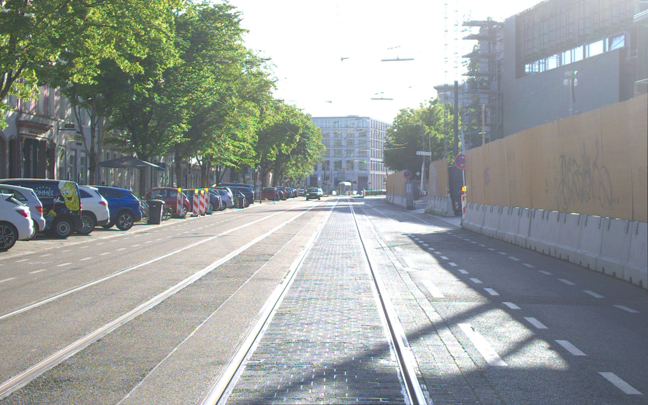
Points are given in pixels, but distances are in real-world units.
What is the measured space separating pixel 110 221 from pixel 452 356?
1177 inches

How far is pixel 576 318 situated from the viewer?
1368cm

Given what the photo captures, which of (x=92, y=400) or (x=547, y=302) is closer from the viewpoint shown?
(x=92, y=400)

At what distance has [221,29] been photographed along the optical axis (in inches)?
2219

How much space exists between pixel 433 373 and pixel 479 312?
4.72 m

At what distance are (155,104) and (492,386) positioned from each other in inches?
1772

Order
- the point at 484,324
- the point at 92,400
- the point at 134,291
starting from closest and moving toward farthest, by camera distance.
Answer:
1. the point at 92,400
2. the point at 484,324
3. the point at 134,291

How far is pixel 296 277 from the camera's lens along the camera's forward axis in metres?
19.3

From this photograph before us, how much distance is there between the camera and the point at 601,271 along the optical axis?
21532 millimetres

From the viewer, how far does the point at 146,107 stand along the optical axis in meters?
55.2

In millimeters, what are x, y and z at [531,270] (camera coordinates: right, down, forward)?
(3825, 1307, 21093)

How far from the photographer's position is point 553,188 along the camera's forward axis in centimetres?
2752

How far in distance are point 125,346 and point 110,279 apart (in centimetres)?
780

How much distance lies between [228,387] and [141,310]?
582 cm

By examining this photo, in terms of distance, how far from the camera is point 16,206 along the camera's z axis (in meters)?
28.9

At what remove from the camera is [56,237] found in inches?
1358

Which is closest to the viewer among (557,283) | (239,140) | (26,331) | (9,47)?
(26,331)

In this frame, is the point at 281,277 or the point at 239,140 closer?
the point at 281,277

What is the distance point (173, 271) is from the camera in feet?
67.1

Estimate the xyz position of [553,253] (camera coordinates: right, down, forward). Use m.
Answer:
(5.37, 1.26, 26.77)

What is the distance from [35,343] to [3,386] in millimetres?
2459

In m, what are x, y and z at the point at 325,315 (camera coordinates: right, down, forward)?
(0.04, 1.38, 13.64)
